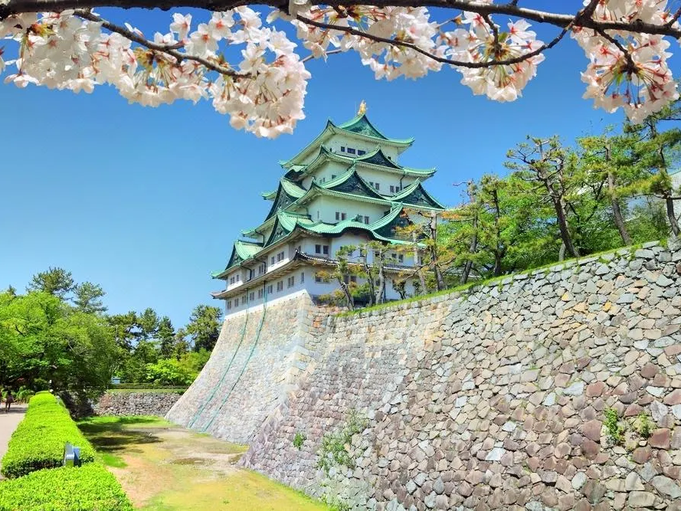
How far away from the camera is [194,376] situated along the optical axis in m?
38.9

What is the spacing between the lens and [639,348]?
310 inches

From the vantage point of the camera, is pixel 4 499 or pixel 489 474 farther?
pixel 489 474

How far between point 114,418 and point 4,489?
30040 mm

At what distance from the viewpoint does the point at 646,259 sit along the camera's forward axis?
28.1 feet

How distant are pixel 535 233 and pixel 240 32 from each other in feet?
61.1

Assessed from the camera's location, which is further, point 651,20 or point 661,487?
point 661,487

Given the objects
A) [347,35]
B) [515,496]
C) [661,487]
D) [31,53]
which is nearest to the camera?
[31,53]

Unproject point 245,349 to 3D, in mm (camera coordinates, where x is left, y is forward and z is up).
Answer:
(5451, 26454, -5394)

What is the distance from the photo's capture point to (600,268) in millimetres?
9225

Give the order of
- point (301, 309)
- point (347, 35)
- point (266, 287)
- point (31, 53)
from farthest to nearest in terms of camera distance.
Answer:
1. point (266, 287)
2. point (301, 309)
3. point (347, 35)
4. point (31, 53)

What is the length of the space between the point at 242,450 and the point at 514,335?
13088 mm

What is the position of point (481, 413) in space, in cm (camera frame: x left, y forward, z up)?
(-289, 959, -325)

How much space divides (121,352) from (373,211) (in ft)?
63.3

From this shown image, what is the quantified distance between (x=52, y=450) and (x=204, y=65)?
32.0ft

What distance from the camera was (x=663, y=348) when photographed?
7.58m

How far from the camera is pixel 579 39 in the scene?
2.34 meters

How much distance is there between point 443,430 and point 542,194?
9561 mm

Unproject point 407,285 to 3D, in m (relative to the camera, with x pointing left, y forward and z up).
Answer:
(-3.51, 24.55, -1.58)

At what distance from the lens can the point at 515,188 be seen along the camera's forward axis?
51.8 ft

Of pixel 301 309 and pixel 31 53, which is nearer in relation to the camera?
pixel 31 53

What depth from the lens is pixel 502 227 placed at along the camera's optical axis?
56.4ft

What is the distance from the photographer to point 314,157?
107 feet
